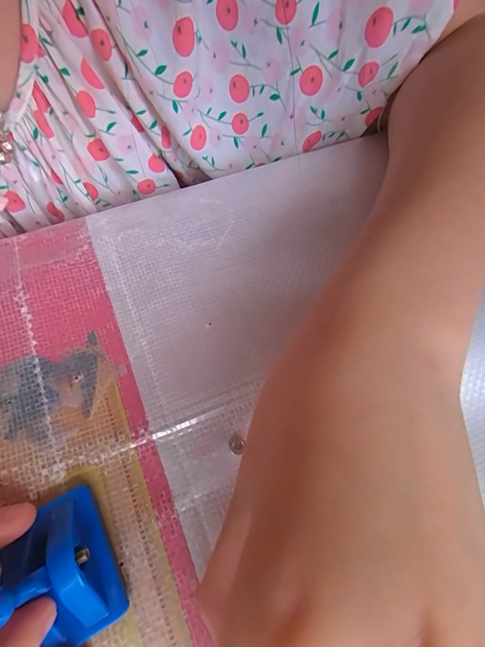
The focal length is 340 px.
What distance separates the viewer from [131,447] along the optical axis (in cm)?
13.4

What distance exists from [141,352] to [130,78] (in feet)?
0.477

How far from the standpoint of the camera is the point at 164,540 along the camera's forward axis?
124 mm

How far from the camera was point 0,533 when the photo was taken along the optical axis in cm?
10.6

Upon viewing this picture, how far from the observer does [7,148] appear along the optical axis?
17.3 centimetres

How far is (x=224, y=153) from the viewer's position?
22.8 cm

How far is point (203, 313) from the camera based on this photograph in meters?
0.157

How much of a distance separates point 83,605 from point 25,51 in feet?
0.732

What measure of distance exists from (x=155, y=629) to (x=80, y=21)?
25.2 centimetres

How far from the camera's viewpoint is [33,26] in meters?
0.148

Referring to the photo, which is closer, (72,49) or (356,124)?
(72,49)

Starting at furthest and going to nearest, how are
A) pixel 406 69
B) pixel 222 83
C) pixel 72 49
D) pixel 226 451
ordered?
1. pixel 222 83
2. pixel 406 69
3. pixel 72 49
4. pixel 226 451

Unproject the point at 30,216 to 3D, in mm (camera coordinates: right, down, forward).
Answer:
(-132, -67, 209)

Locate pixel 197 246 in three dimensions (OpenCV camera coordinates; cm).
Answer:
(-2.4, -4.0, 17.5)

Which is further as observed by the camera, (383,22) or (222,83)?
(222,83)

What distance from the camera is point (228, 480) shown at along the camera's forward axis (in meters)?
0.132

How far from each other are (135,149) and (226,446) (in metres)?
0.178

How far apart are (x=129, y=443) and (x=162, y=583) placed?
5.0 cm

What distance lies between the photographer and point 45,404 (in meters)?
0.140

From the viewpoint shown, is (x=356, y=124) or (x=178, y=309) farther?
(x=356, y=124)

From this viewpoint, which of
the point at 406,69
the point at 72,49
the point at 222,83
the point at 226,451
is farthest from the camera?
the point at 222,83

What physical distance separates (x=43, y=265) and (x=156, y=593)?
150 mm

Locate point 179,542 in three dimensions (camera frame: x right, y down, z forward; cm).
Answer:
(-2.3, 8.1, 12.4)
